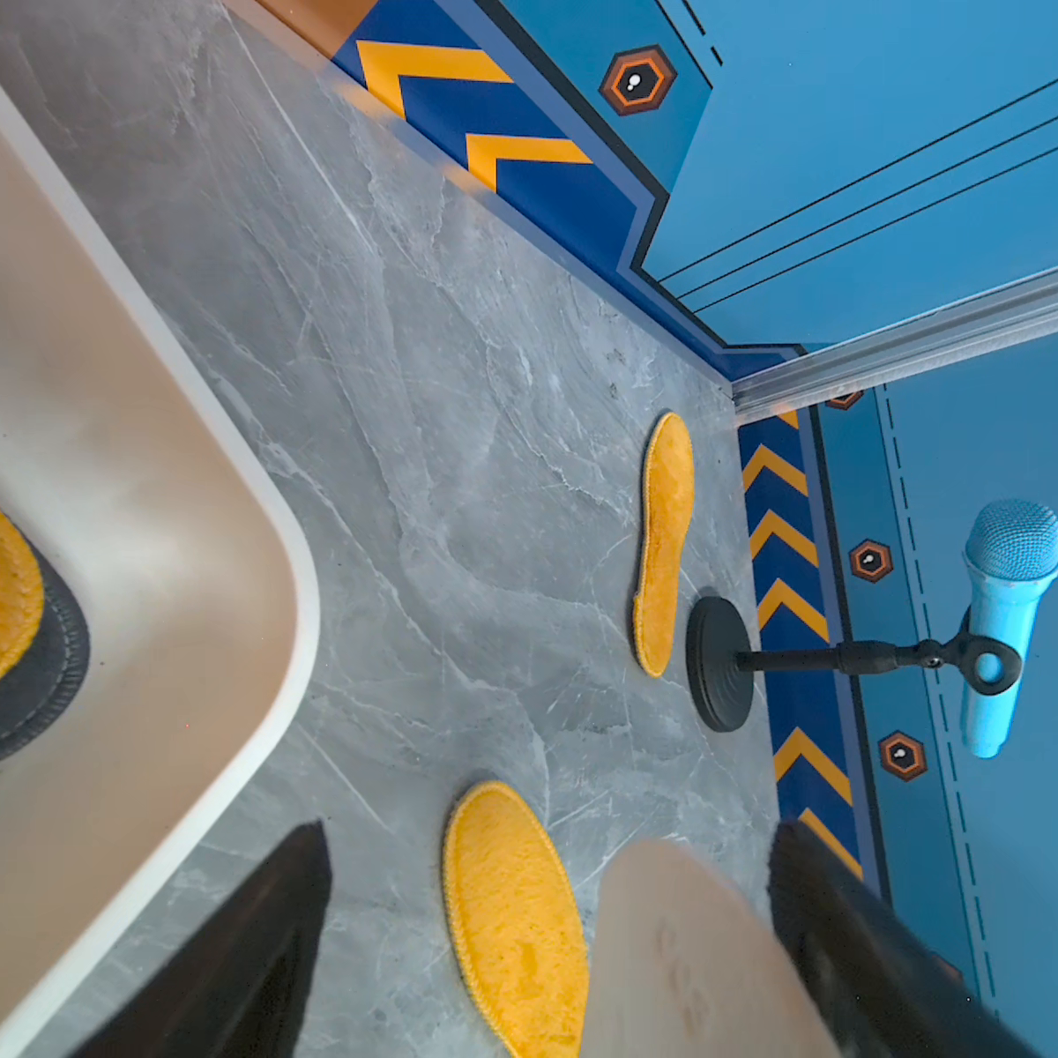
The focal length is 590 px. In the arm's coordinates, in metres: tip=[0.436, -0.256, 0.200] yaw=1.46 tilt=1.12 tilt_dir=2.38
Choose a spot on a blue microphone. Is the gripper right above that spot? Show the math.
Blue microphone: pixel (1016, 553)
Spot straight below the gripper: (238, 806)
Error right in the picture ≈ 0.350 m
Error up in the picture ≈ 0.110 m
Picture right, in the arm's axes = (cos(yaw), sin(yaw)) = (cos(1.46), sin(1.46)) = (0.111, 0.994)
Picture up, in the arm's axes = (-sin(yaw), cos(yaw)) = (-0.994, 0.111)
Move = error right × picture right + error up × picture up = 0.350 × (0.111, 0.994) + 0.110 × (-0.994, 0.111) = (-0.070, 0.360) m
Goal = tip + move = (0.436, -0.256) + (-0.070, 0.360) = (0.366, 0.104) m
Length of the move = √((-0.070)² + 0.360²) = 0.367 m
Lined up (within 0.02 m)? 0.367 ≥ 0.02, so no
